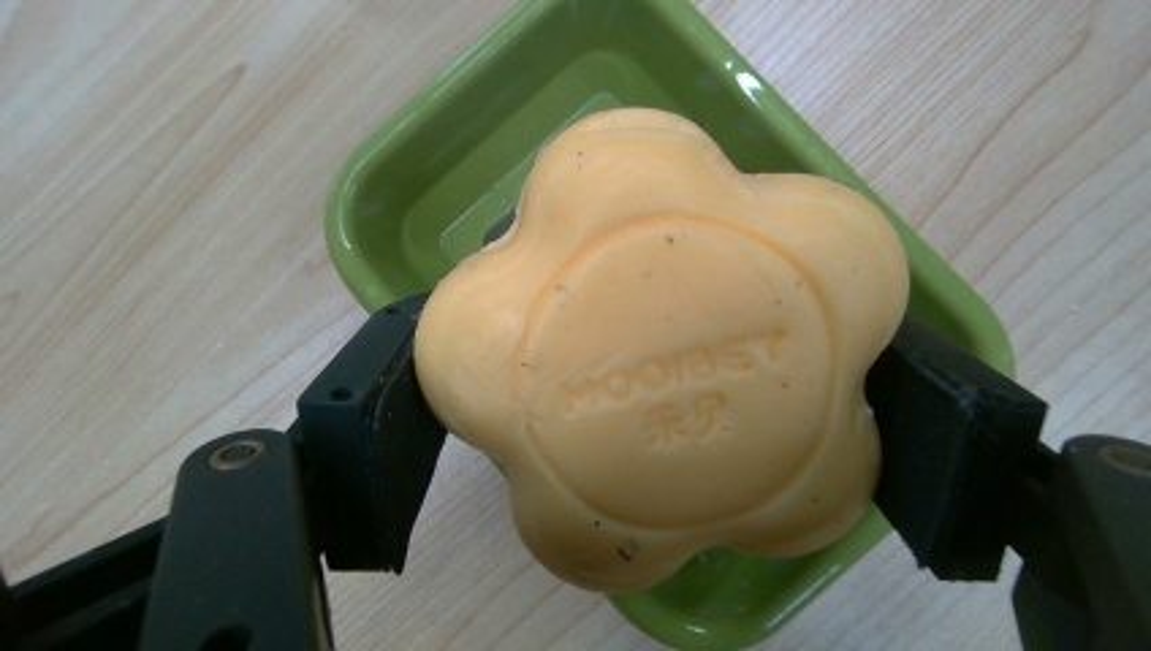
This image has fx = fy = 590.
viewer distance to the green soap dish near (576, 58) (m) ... 0.133
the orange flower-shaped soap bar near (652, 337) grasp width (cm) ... 6.0
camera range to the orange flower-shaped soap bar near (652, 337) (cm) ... 6.3
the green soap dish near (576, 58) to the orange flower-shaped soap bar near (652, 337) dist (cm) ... 9.3
